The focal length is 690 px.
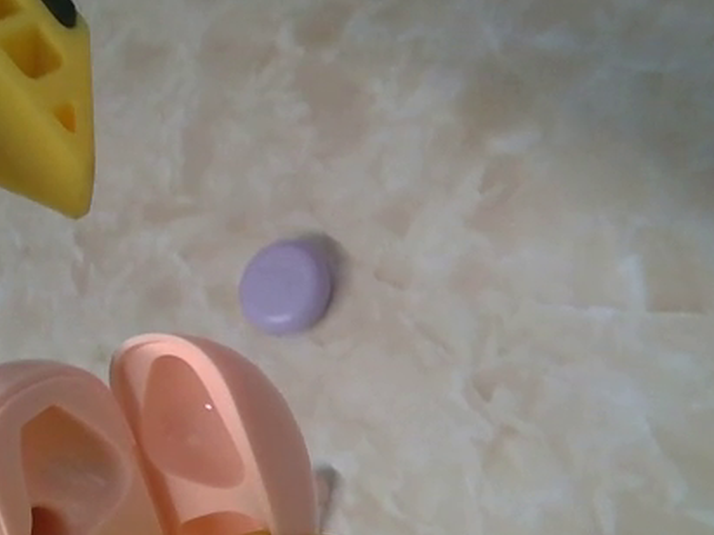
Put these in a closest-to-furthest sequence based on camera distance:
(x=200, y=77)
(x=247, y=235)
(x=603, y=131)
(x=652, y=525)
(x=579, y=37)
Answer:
(x=652, y=525) → (x=603, y=131) → (x=579, y=37) → (x=247, y=235) → (x=200, y=77)

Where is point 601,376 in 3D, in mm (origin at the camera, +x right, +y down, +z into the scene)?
(99, 44, 285)

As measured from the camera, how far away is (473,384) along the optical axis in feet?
0.997

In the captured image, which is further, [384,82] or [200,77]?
[200,77]

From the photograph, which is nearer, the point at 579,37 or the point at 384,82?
the point at 579,37

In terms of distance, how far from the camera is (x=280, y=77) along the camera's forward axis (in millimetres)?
425

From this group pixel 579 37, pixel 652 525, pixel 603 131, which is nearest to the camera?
pixel 652 525

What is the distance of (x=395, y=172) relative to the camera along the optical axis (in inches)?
14.33

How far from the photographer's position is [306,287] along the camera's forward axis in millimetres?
336

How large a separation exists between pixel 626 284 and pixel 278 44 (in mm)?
260

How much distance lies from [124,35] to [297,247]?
0.273m

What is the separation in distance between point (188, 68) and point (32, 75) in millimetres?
343

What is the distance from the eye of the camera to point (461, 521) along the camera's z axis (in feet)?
0.926

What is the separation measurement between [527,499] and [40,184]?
22.2 cm

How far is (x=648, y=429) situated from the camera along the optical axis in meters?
0.271

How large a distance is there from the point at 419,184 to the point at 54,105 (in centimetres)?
24.3

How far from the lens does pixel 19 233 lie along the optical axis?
0.473 metres

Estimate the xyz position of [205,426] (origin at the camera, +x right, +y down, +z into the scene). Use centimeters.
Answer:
(-2.0, 2.1, 8.7)

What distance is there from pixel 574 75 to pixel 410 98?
3.24 inches

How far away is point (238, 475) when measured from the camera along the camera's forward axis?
8.3 cm

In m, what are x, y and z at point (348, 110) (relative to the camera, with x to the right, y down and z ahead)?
(-0.006, -0.088, 0.393)

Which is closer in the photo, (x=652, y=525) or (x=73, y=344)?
(x=652, y=525)

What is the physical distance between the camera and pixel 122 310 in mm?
404
